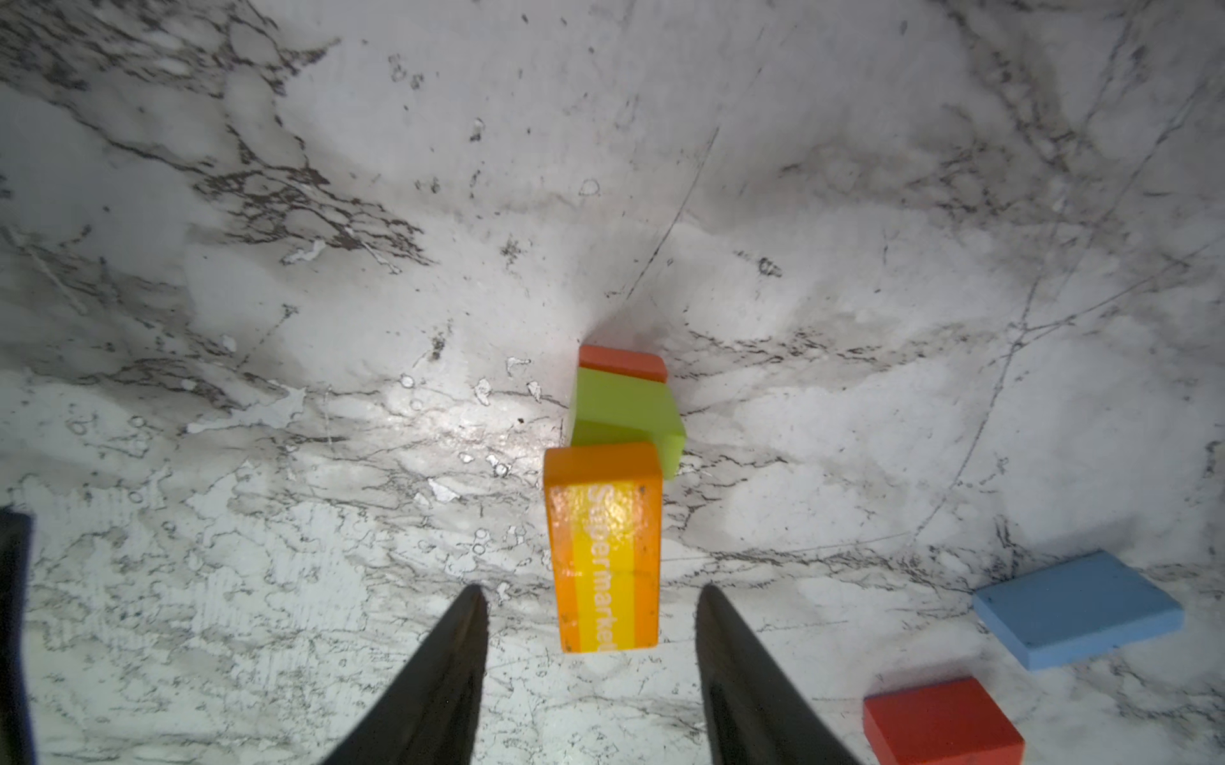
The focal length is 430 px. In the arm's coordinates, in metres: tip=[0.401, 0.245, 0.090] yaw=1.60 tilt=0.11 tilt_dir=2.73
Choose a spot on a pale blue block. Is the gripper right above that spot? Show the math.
Pale blue block: pixel (1082, 607)
Where the gripper would land: (587, 557)
Offset right in the picture ≈ 0.214 m
Offset up in the picture ≈ -0.074 m
Picture right, in the arm's axes = (cos(yaw), sin(yaw)) = (cos(1.60), sin(1.60)) = (-0.029, 1.000)
Picture up, in the arm's axes = (-sin(yaw), cos(yaw)) = (-1.000, -0.029)
Move = offset right * picture right + offset up * picture up = 0.214 * (-0.029, 1.000) + (-0.074) * (-1.000, -0.029) = (0.068, 0.216) m
New position = tip + move = (0.401, 0.245) + (0.068, 0.216) = (0.469, 0.461) m
Length of the move = sqrt(0.068^2 + 0.216^2) = 0.226 m
Lined up (within 0.02 m)? 0.226 >= 0.02, so no
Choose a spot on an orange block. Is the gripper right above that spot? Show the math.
Orange block: pixel (942, 723)
Where the gripper would land: (587, 557)
Offset right in the picture ≈ 0.181 m
Offset up in the picture ≈ -0.154 m
Picture right, in the arm's axes = (cos(yaw), sin(yaw)) = (cos(1.60), sin(1.60)) = (-0.029, 1.000)
Picture up, in the arm's axes = (-sin(yaw), cos(yaw)) = (-1.000, -0.029)
Move = offset right * picture right + offset up * picture up = 0.181 * (-0.029, 1.000) + (-0.154) * (-1.000, -0.029) = (0.149, 0.185) m
New position = tip + move = (0.401, 0.245) + (0.149, 0.185) = (0.550, 0.430) m
Length of the move = sqrt(0.149^2 + 0.185^2) = 0.238 m
Lined up (within 0.02 m)? 0.238 >= 0.02, so no
